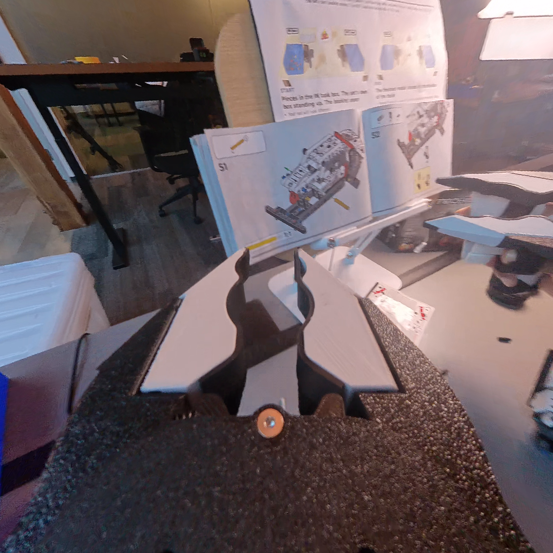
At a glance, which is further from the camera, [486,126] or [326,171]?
[486,126]

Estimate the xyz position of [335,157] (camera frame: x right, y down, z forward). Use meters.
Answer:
(0.065, -0.130, 0.254)

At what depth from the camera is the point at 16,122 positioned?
1.467m

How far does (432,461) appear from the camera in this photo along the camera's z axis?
0.049 metres

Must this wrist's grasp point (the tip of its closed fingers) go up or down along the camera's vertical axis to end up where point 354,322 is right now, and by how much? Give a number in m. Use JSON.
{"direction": "down", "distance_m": 0.031}

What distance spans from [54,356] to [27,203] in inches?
121.24

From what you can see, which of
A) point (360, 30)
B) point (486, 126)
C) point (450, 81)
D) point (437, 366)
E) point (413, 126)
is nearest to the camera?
point (360, 30)

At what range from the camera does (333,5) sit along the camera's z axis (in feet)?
0.777

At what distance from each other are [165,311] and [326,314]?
61mm

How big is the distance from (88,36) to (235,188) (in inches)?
134.88

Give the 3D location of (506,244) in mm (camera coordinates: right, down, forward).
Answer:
(209, -29, 211)

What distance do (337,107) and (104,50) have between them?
339.1 cm

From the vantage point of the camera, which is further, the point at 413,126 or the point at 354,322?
the point at 413,126

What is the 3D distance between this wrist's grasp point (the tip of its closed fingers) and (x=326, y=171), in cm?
15.3

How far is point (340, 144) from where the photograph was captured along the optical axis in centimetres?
25.3

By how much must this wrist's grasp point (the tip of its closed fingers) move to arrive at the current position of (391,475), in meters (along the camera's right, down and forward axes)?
(0.022, 0.053, -0.108)

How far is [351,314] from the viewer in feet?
0.287

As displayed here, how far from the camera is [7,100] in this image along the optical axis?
1.438 metres

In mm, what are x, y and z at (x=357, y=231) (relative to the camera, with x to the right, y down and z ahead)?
(100, -56, 286)

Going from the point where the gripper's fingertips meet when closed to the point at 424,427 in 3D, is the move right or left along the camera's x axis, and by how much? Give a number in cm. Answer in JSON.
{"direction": "right", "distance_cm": 3.5}

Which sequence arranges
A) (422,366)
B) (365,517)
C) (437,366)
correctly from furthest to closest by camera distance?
(437,366) > (422,366) > (365,517)

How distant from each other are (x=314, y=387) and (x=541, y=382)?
0.325m

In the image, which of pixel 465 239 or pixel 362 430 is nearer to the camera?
pixel 362 430

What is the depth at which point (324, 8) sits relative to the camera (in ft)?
0.762

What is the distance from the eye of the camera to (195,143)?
0.689ft

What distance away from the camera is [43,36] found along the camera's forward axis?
2.079 meters

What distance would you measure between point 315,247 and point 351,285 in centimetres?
19.5
